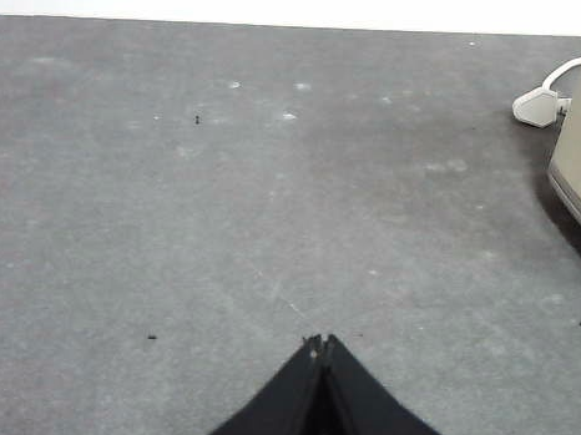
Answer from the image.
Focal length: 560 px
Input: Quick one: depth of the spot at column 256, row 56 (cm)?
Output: approx. 60.7 centimetres
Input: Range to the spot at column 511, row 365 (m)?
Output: approx. 0.264 metres
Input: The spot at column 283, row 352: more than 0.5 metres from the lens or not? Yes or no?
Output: no
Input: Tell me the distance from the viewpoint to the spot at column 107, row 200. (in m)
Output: approx. 0.369 metres
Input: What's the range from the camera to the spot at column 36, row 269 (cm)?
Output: approx. 31.0 centimetres
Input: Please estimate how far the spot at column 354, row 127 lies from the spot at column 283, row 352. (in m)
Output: approx. 0.257 metres
